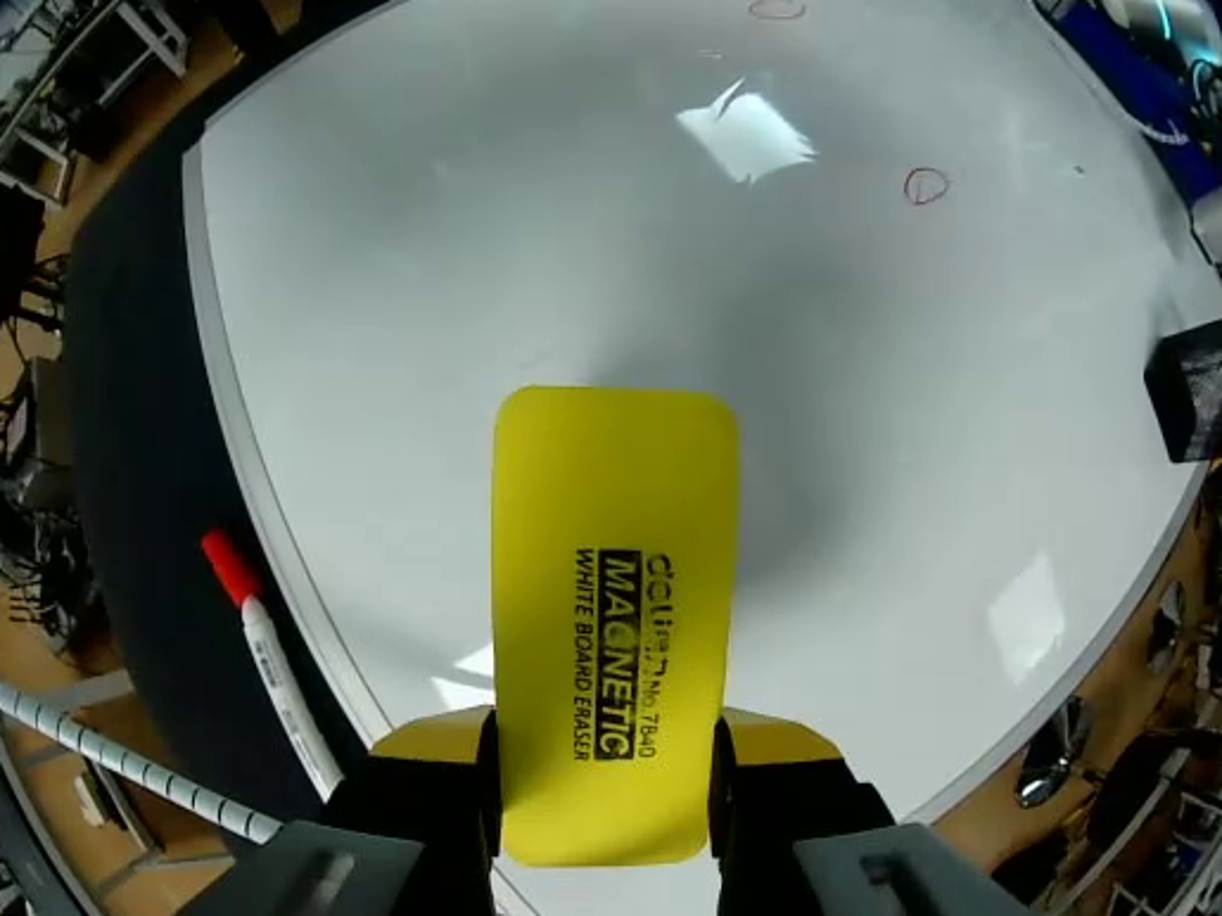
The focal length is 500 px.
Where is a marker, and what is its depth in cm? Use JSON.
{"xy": [238, 580], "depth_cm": 17.6}
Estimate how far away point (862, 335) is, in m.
0.176
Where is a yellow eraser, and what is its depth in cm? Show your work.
Location: (618, 487)
Edge pixels: (494, 626), (727, 626)
Size in pixels = 727 − 494 = 233 px
Physical size ≈ 4.3 cm
Depth = focal length × physical size / size in pixels = 500 × 4.3 / 233 = 9.2 cm
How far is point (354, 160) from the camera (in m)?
0.185
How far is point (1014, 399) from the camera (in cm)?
17.4
